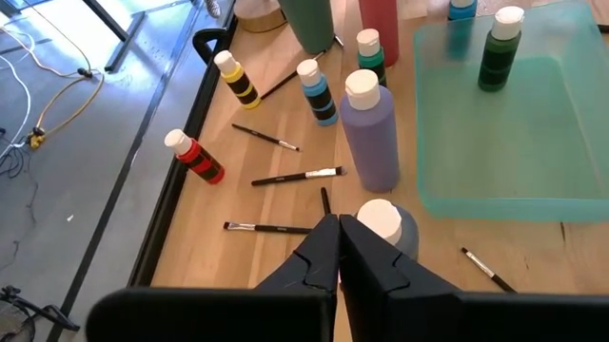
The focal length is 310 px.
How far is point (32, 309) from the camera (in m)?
1.27
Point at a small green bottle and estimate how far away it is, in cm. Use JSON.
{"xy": [504, 36], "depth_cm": 33.1}
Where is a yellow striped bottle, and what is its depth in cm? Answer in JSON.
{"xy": [233, 75], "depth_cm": 46.3}
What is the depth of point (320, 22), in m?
0.48
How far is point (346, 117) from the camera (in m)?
0.28
